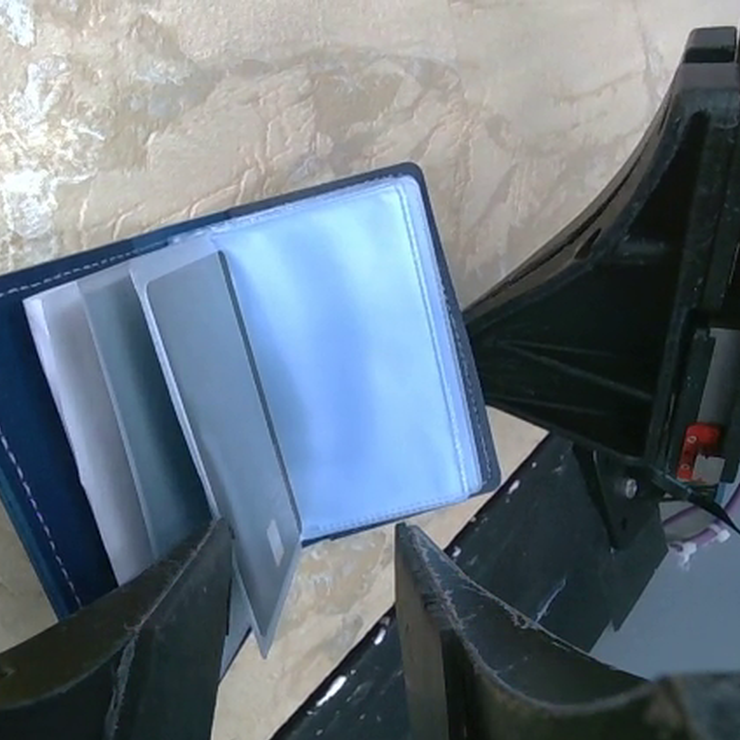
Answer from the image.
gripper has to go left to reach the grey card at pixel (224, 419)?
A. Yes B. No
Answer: A.
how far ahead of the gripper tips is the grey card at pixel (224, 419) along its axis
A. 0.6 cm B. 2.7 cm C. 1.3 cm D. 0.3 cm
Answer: B.
